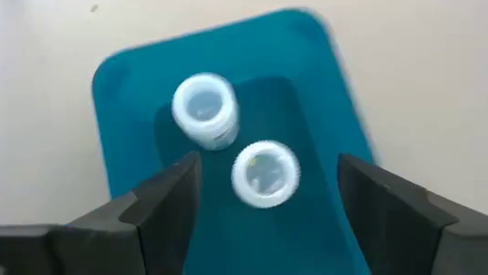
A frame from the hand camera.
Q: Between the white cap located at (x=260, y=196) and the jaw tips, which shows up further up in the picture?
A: The jaw tips.
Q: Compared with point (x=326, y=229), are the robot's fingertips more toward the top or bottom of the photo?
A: Top.
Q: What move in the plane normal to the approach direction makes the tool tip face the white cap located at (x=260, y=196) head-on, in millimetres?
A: Left 2 millimetres, down 30 millimetres.
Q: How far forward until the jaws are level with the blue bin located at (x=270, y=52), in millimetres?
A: 98 millimetres.
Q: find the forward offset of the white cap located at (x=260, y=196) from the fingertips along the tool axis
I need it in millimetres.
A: 22 millimetres.
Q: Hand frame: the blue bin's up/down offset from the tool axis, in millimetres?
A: Up 27 millimetres.
